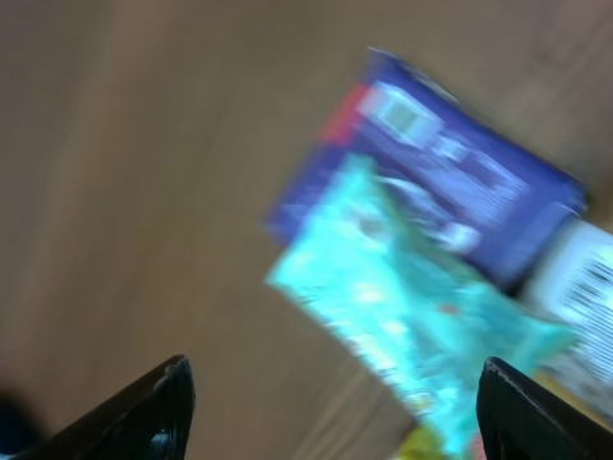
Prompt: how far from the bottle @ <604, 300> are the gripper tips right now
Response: About 15.8cm straight-line.

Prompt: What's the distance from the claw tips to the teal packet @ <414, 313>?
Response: The teal packet @ <414, 313> is 11.9cm away.

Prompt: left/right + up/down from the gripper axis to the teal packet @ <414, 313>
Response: Move 4.0cm right and 5.3cm down.

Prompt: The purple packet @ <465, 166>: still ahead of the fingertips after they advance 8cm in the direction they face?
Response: Yes

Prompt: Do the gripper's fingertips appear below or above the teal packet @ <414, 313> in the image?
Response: In the image, the gripper's fingertips are below the teal packet @ <414, 313>.

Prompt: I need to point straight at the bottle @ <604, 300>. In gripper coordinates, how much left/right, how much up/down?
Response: You'd move 12.5cm right and 3.8cm down.

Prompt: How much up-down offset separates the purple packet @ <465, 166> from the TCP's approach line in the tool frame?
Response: 1.4cm up in the tool frame.

